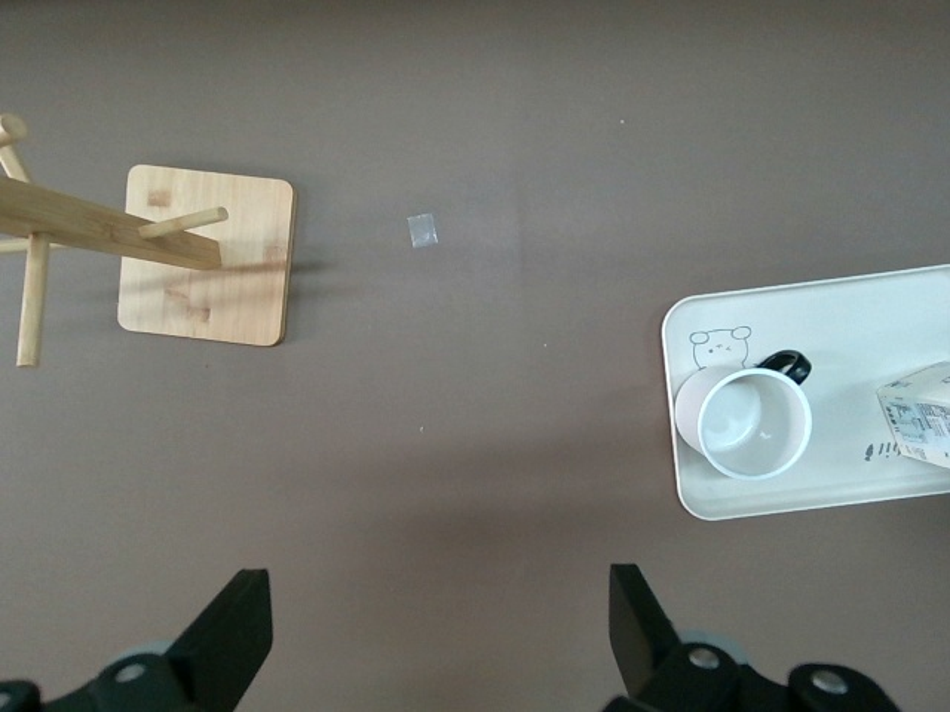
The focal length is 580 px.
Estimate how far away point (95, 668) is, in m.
0.58
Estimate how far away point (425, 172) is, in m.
0.55
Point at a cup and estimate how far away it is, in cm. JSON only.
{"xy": [739, 416], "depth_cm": 56.0}
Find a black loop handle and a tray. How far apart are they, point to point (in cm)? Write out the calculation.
Black loop handle: pixel (790, 362), depth ~ 53.5 cm
Tray: pixel (869, 330), depth ~ 55.3 cm
Offset across the image ~ 9.3 cm
Depth offset = 55.3 - 53.5 = 1.8 cm
Total distance = sqrt(offset across the image**2 + depth offset**2) = sqrt(9.3**2 + 1.8**2) = 9.5 cm
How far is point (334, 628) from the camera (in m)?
0.58
